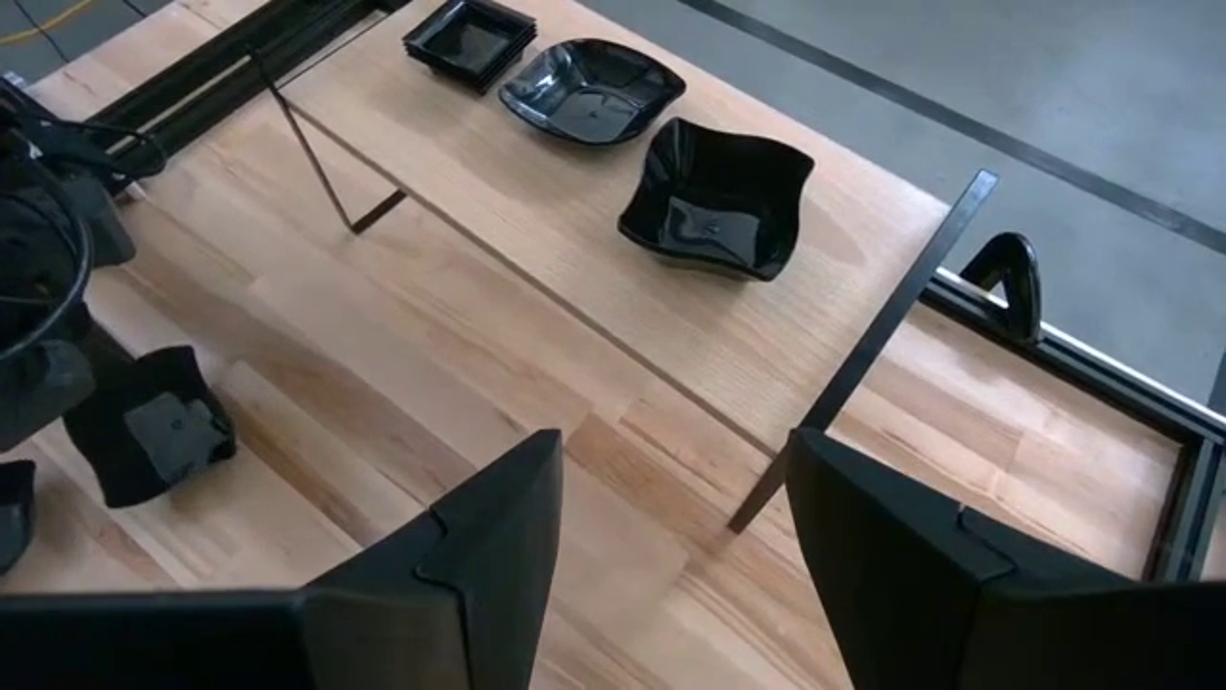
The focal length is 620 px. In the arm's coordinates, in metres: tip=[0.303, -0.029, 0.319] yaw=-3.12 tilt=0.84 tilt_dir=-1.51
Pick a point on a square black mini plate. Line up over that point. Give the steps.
Square black mini plate: at (470, 39)
Where the gripper would land: (660, 607)
Gap right in the picture ≈ -0.121 m
Gap up in the picture ≈ 0.332 m
Picture right, in the arm's axes = (cos(yaw), sin(yaw)) = (cos(-3.12), sin(-3.12)) = (-1.000, -0.022)
Picture up, in the arm's axes = (-sin(yaw), cos(yaw)) = (0.022, -1.000)
Move = gap right × picture right + gap up × picture up = -0.121 × (-1.000, -0.022) + 0.332 × (0.022, -1.000) = (0.128, -0.329) m
Goal = tip + move = (0.303, -0.029) + (0.128, -0.329) = (0.431, -0.358) m
Length of the move = √(0.128² + (-0.329)²) = 0.353 m
Lined up before the move (within 0.02 m)? 0.353 ≥ 0.02, so no
